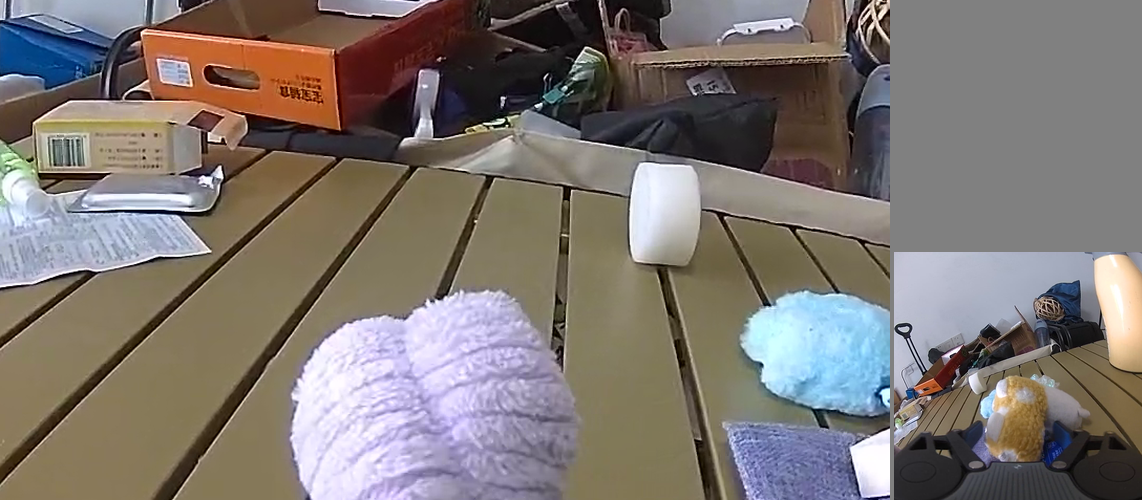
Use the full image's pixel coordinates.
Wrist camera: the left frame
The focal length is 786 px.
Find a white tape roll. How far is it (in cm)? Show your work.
Position in the image: (665, 215)
Endpoints: (660, 265), (669, 163)
Span in pixels = √((669 - 660)² + (265 - 163)²) = 102 px
Real span ≈ 5.9 cm
Distance from the camera = focal length · real span / span in pixels = 786 · 5.9 / 102 = 45.5 cm
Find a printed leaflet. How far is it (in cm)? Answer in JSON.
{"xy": [24, 249], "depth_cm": 40.2}
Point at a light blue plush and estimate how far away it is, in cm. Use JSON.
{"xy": [837, 353], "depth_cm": 30.5}
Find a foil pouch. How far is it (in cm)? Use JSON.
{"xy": [149, 194], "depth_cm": 47.4}
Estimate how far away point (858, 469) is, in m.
0.254
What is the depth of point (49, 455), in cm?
24.8
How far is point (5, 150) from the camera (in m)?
0.486
